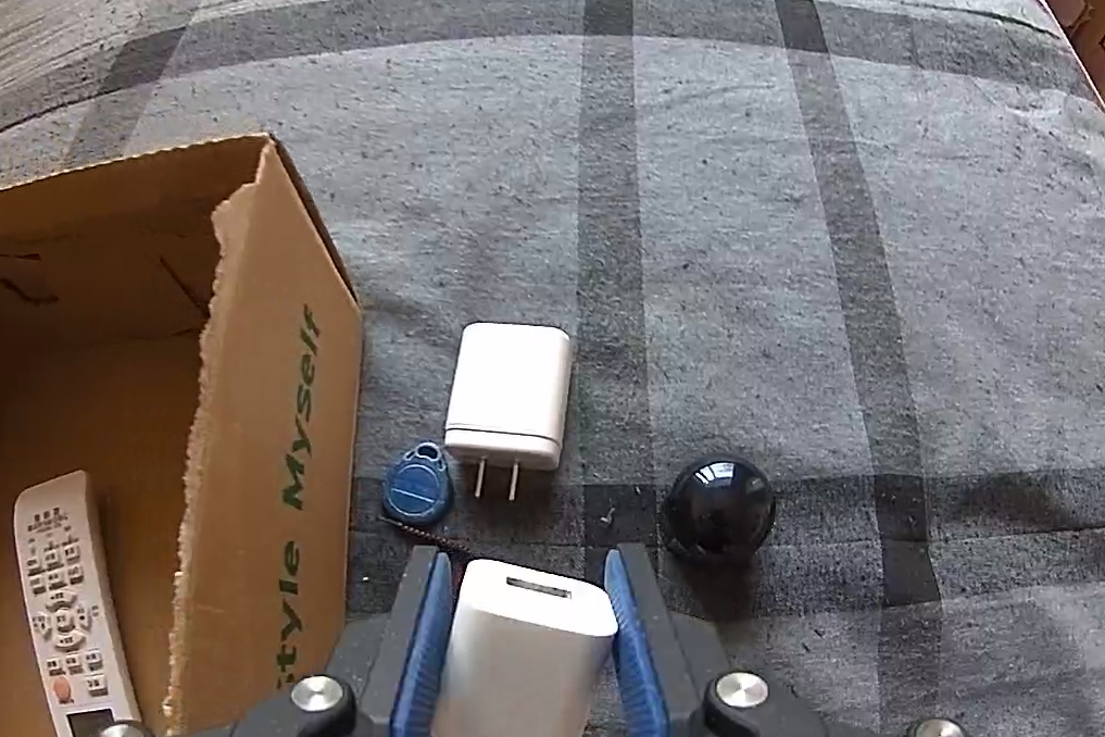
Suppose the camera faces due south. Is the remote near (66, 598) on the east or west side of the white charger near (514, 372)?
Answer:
east
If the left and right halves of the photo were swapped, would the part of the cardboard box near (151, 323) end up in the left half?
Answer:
no
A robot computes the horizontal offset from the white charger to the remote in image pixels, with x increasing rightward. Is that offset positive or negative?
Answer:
negative
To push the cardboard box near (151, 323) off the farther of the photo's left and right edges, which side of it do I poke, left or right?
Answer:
left
